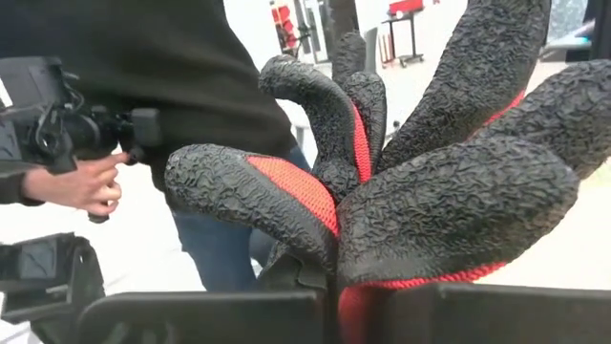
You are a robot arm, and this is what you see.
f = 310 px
which one closer to camera, the spot at pixel (571, 218) or the gloves seen at (419, 172)? Tell me briefly.

Closer: the gloves seen at (419, 172)

Give me the depth of the spot at pixel (437, 203). In centimetres, please. Answer in a sentence.

The depth is 5.6 centimeters.

Report the depth value at the spot at pixel (350, 144). In centimetres, please. Answer in a sentence.

The spot at pixel (350, 144) sits about 9.3 centimeters away.

Find the distance between the spot at pixel (338, 252) and the camera. In centimetres, please. Tell me briefly.

Estimated at 7.2 centimeters.

i need the depth for the spot at pixel (170, 248)
In centimetres, please. Answer in a sentence.

I'd say 210.2 centimeters.

